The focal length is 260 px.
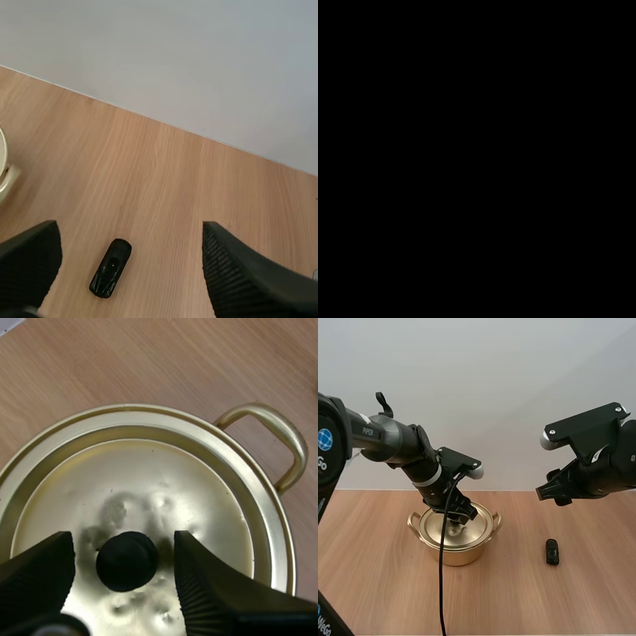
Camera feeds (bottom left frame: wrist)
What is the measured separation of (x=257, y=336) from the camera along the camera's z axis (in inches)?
9.68

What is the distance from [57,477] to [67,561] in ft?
0.16

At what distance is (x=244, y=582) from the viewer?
0.07 meters

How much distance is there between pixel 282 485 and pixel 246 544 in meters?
0.04

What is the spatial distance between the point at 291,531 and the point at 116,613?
0.10m

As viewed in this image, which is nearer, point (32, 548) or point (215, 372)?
point (32, 548)

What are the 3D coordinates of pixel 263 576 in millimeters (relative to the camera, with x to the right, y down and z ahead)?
(55, 52, 136)

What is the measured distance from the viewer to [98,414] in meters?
0.15

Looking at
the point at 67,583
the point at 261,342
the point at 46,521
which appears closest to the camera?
the point at 67,583

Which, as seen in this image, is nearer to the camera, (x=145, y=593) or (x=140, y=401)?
(x=145, y=593)

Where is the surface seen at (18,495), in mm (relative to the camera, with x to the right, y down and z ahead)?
(-78, 10, 140)

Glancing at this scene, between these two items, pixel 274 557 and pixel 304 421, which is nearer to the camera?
pixel 274 557

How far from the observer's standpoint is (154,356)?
0.24 m

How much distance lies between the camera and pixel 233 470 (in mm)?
145

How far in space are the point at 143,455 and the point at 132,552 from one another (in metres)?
0.06

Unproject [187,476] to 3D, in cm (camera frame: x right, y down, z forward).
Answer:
(1.6, -0.1, 14.7)

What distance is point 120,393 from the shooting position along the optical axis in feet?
0.76

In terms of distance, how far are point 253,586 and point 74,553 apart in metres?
0.09

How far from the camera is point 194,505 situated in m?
0.14

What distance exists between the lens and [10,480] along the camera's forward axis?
0.14 metres

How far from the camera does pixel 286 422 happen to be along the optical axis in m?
0.13

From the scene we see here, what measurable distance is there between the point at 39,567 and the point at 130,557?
1.47 inches

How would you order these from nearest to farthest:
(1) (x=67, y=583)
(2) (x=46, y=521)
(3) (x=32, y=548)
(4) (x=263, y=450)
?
(3) (x=32, y=548), (1) (x=67, y=583), (2) (x=46, y=521), (4) (x=263, y=450)
